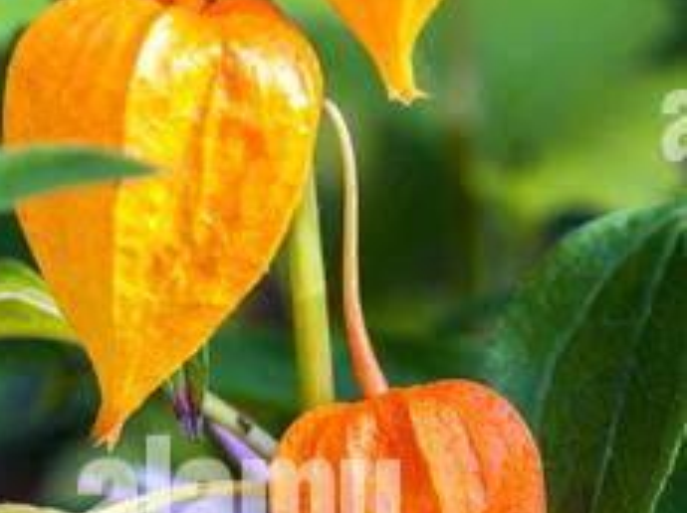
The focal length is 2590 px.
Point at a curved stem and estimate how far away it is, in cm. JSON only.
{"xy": [353, 263], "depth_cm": 29.7}
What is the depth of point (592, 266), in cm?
32.7
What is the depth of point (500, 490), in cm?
27.8
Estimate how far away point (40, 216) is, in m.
0.274
